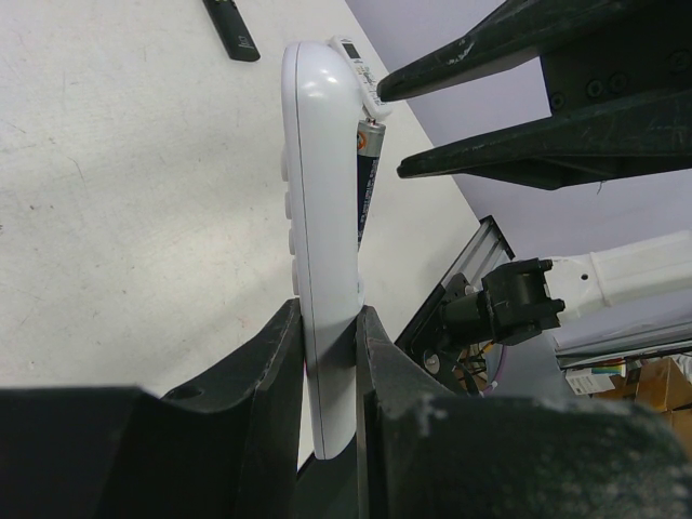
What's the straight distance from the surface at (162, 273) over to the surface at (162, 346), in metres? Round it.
0.06
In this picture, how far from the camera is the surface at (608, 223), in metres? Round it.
0.69
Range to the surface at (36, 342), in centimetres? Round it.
26
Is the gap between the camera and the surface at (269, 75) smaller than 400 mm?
no
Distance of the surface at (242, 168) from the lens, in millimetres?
420
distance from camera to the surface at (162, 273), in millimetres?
326
